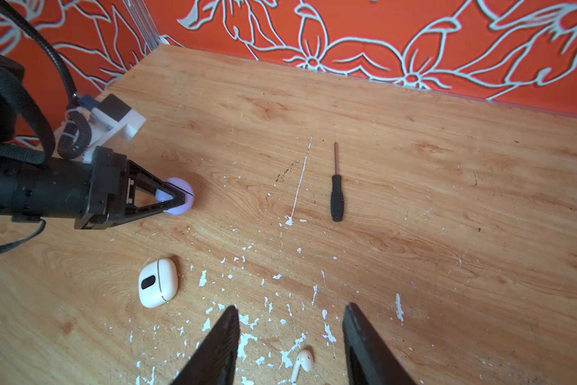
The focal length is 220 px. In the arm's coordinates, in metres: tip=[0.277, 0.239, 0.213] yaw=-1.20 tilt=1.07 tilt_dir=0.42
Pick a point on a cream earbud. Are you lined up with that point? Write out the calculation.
Cream earbud: at (304, 358)
Going straight down, the gripper lands at: (307, 337)
Gap right in the picture ≈ -0.003 m
Gap up in the picture ≈ -0.019 m
Picture right, in the arm's axes = (cos(yaw), sin(yaw)) = (cos(-1.20), sin(-1.20)) = (0.362, -0.932)
Picture up, in the arm's axes = (-sin(yaw), cos(yaw)) = (0.932, 0.362)
Move = gap right × picture right + gap up × picture up = -0.003 × (0.362, -0.932) + (-0.019) × (0.932, 0.362) = (-0.019, -0.004) m
New position = tip + move = (0.277, 0.239) + (-0.019, -0.004) = (0.258, 0.235) m
Distance to move = √((-0.019)² + (-0.004)²) = 0.019 m
Lined up (within 0.02 m)? 0.019 < 0.02, so yes
